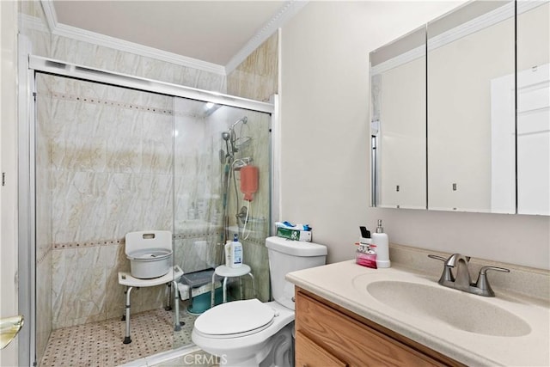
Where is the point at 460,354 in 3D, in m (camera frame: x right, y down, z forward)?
(0.39, 0.36, 0.59)

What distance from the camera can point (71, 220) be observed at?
237cm

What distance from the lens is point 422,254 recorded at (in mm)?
1130

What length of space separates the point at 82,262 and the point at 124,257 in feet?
1.03

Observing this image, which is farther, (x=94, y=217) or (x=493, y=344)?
(x=94, y=217)

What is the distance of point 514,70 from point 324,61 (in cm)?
98

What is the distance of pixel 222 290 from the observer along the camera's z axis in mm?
2025

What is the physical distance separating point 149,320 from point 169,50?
247 centimetres

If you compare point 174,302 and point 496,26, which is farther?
point 174,302

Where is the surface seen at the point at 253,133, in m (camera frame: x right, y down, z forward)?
(-0.16, -0.38, 2.13)

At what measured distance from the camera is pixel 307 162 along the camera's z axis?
1813 mm

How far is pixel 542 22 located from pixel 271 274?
1634 millimetres

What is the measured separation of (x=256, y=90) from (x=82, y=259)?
2.08 metres

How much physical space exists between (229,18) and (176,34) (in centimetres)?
54

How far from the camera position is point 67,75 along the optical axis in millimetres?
1411

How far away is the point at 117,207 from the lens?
8.34ft

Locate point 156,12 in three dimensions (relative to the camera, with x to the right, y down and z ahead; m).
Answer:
(-0.86, -1.25, 2.04)

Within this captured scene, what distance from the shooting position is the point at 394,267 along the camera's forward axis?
3.92ft

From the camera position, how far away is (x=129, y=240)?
8.22 feet

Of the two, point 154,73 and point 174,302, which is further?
point 154,73

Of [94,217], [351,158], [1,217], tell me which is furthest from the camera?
[94,217]

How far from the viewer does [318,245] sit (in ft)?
5.40

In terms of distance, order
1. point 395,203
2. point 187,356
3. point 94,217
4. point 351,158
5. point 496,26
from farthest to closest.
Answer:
point 94,217 > point 187,356 > point 351,158 > point 395,203 > point 496,26
